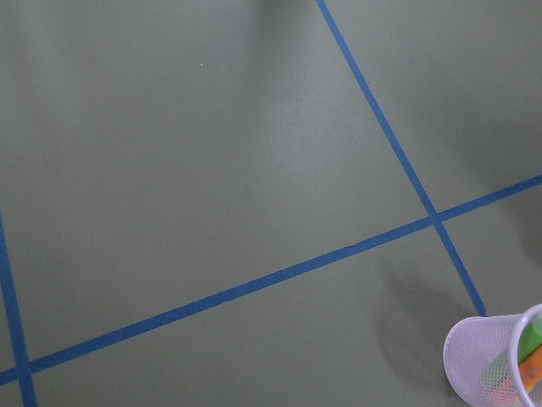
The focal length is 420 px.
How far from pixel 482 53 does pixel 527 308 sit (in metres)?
0.315

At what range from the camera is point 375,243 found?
417 millimetres

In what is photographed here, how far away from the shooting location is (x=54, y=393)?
33.6 cm

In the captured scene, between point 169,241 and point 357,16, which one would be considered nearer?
point 169,241

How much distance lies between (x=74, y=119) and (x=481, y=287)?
44.6 centimetres

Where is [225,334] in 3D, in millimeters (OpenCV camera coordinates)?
(-70, 116, 369)

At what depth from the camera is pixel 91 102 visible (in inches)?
16.86

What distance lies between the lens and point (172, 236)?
0.392 meters

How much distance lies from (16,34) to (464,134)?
0.508 metres

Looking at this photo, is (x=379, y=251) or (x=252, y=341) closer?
(x=252, y=341)

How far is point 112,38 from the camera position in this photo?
45.7cm

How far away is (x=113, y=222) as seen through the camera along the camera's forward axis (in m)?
0.389

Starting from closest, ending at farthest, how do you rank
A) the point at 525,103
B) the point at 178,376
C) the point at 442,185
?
the point at 178,376, the point at 442,185, the point at 525,103

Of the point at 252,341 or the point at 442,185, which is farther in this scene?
the point at 442,185

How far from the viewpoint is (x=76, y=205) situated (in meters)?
0.390

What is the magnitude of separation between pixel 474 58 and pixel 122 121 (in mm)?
424

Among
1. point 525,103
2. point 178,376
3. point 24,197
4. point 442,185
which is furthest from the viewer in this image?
point 525,103

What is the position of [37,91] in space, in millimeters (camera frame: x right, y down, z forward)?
(-274, -116, 424)

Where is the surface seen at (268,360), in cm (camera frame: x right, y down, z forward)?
(-3.1, 13.8, 36.6)

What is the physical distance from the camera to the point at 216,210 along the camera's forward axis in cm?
40.7

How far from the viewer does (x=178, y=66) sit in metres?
0.457

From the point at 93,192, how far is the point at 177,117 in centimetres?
11.2

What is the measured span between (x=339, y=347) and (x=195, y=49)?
13.94 inches
